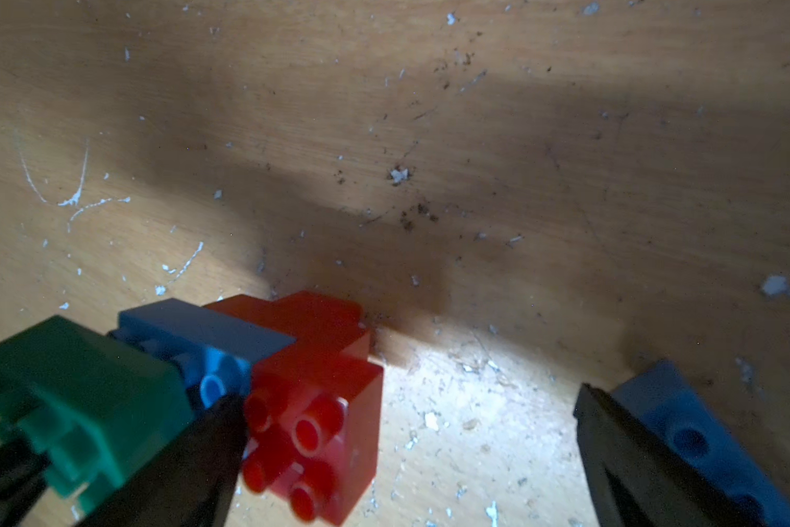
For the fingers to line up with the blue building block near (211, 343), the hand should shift 5.4 centimetres left.
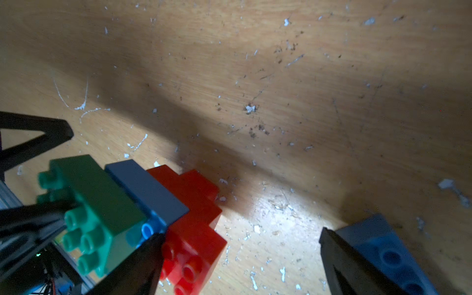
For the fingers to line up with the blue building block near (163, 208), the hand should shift 4.4 centimetres left.
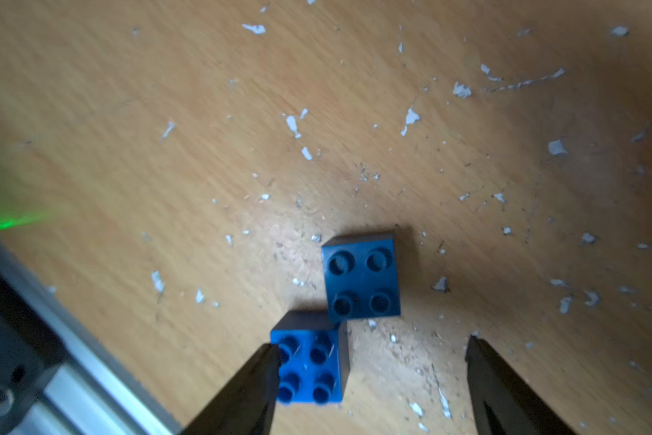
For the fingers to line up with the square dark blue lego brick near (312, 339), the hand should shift 2.4 centimetres left.
